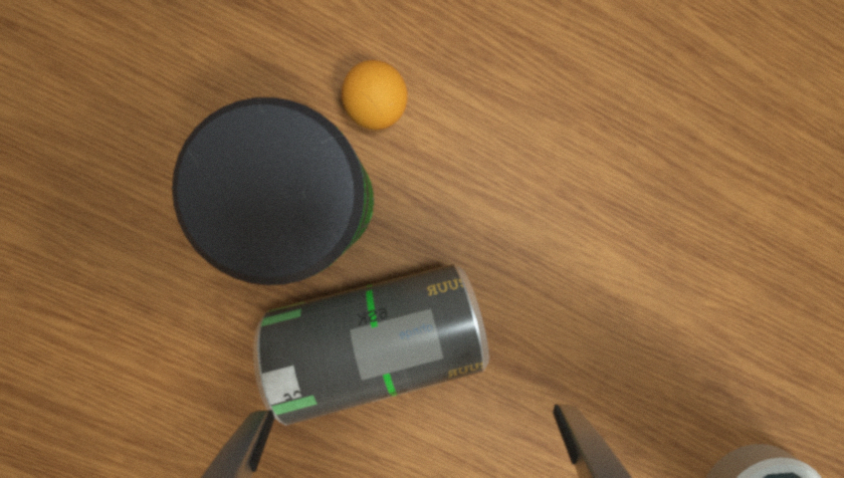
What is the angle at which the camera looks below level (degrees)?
84
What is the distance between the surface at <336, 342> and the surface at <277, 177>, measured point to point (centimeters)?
9.4
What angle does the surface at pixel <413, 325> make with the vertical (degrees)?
69
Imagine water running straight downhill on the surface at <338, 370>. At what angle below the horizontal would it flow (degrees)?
1
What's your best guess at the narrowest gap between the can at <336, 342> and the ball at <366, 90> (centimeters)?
9.0
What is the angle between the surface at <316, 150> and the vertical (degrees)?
90
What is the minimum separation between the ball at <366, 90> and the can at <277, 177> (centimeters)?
1.6
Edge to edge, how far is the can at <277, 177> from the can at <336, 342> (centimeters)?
2.1
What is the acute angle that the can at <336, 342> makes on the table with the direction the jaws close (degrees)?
13
